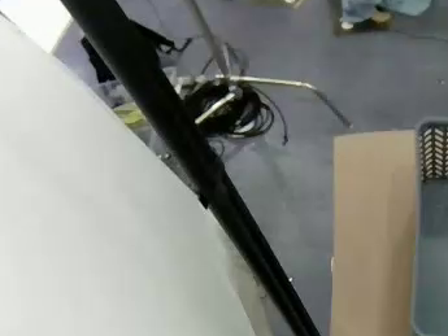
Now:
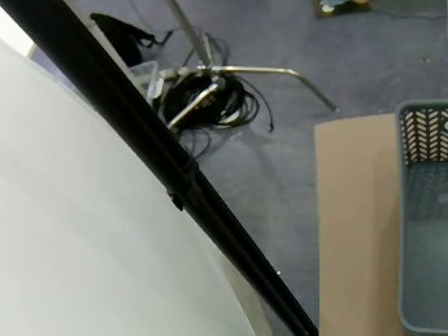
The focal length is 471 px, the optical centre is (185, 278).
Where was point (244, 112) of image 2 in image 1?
[259, 123]
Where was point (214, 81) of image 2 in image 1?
[231, 90]
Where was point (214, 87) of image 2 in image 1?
[231, 97]
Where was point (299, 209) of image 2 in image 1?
[308, 222]
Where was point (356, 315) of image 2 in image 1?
[366, 323]
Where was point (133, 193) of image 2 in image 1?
[148, 195]
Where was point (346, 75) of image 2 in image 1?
[361, 92]
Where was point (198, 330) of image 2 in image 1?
[205, 333]
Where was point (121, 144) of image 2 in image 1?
[137, 146]
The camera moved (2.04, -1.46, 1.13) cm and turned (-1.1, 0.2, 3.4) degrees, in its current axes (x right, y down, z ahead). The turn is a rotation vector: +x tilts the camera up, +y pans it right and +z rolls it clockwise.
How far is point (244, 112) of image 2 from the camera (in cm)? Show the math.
Match in image 1: (259, 123)
Lens distortion: too large to triangulate
Depth ~ 197.0 cm
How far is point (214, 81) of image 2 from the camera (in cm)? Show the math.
Match in image 1: (231, 90)
Lens distortion: too large to triangulate
Depth ~ 190.3 cm
